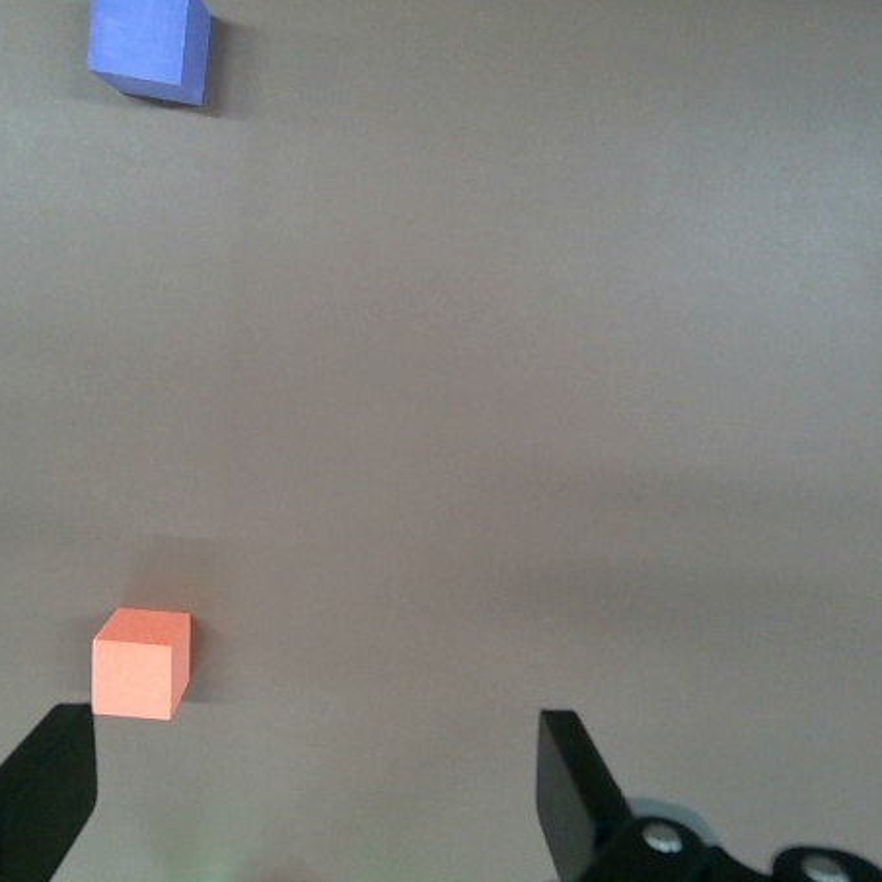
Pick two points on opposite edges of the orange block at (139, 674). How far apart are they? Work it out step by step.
Actual size ~ 8.2 cm
Opposite edges: (136, 717), (145, 611)
Size in pixels = sqrt((145 - 136)**2 + (717 - 611)**2) = 106 px
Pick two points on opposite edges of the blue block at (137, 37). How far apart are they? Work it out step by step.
Actual size ~ 7.3 cm
Opposite edges: (90, 33), (206, 44)
Size in pixels = sqrt((206 - 90)**2 + (44 - 33)**2) = 117 px
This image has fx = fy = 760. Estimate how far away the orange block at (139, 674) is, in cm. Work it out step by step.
Distance = focal length * actual size / size in pixels = 760 * 8.2 / 106 = 58.8 cm
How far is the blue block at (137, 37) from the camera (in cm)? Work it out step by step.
Distance = focal length * actual size / size in pixels = 760 * 7.3 / 117 = 47.4 cm
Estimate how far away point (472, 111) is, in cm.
53.0
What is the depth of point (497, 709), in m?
0.635
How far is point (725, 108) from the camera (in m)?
0.528
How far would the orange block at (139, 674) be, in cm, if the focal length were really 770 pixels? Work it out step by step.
Distance = focal length * actual size / size in pixels = 770 * 8.2 / 106 = 59.6 cm
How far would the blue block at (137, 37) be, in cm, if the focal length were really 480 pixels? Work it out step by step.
Distance = focal length * actual size / size in pixels = 480 * 7.3 / 117 = 29.9 cm
